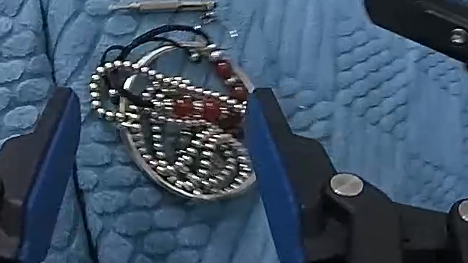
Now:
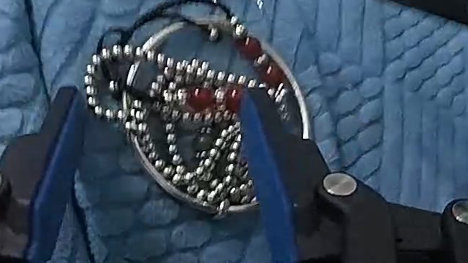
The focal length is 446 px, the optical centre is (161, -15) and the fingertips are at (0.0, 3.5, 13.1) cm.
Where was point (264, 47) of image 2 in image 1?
[235, 70]
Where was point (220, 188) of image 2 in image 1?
[195, 179]
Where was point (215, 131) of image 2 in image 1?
[193, 134]
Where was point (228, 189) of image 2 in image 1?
[201, 181]
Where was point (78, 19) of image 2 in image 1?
[86, 36]
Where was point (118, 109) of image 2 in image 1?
[116, 111]
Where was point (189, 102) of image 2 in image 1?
[174, 109]
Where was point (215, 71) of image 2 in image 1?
[194, 86]
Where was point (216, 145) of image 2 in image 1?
[193, 145]
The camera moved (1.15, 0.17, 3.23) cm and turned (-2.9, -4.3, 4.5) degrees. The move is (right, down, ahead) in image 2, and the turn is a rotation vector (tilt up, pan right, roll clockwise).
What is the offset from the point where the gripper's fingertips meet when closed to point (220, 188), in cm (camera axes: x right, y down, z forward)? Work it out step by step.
Same point in image 1: (195, 179)
Lens distortion: significant, but it mostly cancels in the depth
Without the rotation = (195, 179) rotated by (2.9, 4.3, -4.5) degrees = (242, 150)
Disparity in y = 150 − 188 = -38 px
Pixels from centre = 150 − (-15) = 165 px
Depth = (focal length × move down − pixels from centre × move ahead) ÷ disparity = (446 × 0.17 − 165 × 3.23) ÷ (-38) = (75.82 − 532.95) ÷ (-38) = -457.13 ÷ (-38) = 12.0 cm
Right of the camera ≈ 1.7 cm
Down from the camera ≈ 5.9 cm
Offset = (right, down, depth) − fingertips = (1.7, 5.9, 12.0) − (0.0, 3.5, 13.1) = (1.7, 2.4, -1.1) cm
Would the fingertips close on that exact spot? no
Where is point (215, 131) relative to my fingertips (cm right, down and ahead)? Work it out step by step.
Same point in image 1: (193, 134)
Lens distortion: small
Without the rotation = (193, 134) rotated by (2.9, 4.3, -4.5) degrees = (237, 106)
Disparity in y = 106 − 131 = -25 px
Pixels from centre = 106 − (-15) = 121 px
Depth = (focal length × move down − pixels from centre × move ahead) ÷ disparity = (446 × 0.17 − 121 × 3.23) ÷ (-25) = (75.82 − 390.83) ÷ (-25) = -315.01 ÷ (-25) = 12.6 cm
Right of the camera ≈ 1.6 cm
Down from the camera ≈ 4.3 cm
Offset = (right, down, depth) − fingertips = (1.6, 4.3, 12.6) − (0.0, 3.5, 13.1) = (1.6, 0.8, -0.5) cm
Would the fingertips close on that exact spot? yes
